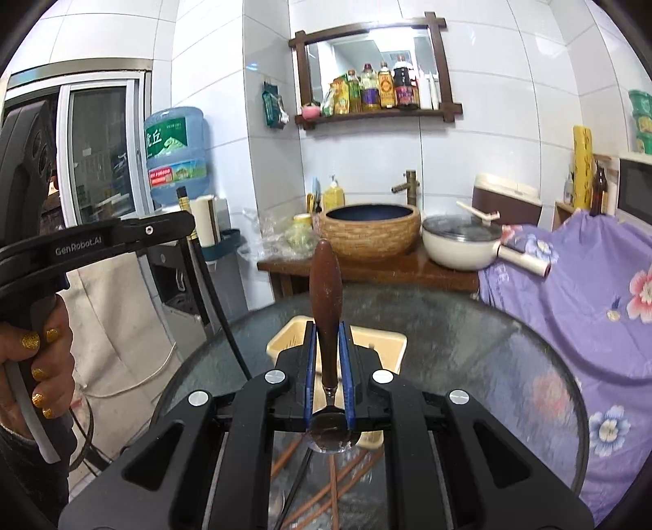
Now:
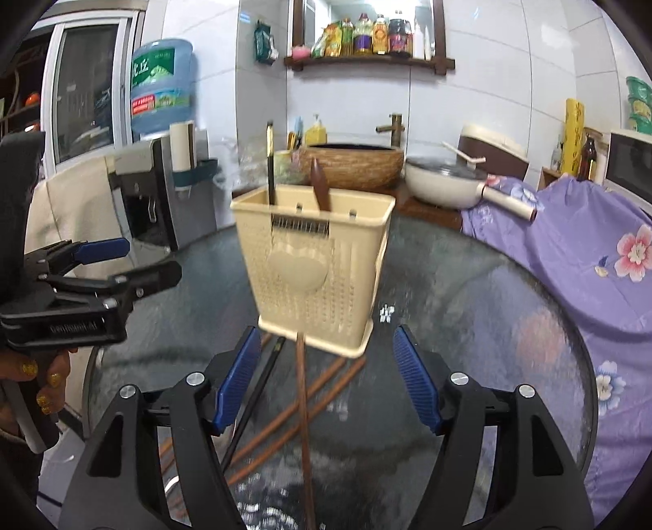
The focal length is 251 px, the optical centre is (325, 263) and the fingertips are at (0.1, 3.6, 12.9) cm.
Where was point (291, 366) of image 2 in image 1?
[325, 458]
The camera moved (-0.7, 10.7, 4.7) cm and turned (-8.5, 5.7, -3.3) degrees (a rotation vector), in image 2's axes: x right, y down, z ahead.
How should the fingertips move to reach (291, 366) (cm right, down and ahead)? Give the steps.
Same point in image 1: (325, 458)
Lens distortion: too large to triangulate
Depth ≈ 24.8 cm
Right of the camera ≈ -3.6 cm
Down from the camera ≈ 10.9 cm
From the fingertips = (right, down, depth) − fingertips = (-3.6, 10.9, 24.8) − (0.1, 3.6, 12.9) = (-3.7, 7.3, 11.9) cm
Would closing now pinch that exact spot? no
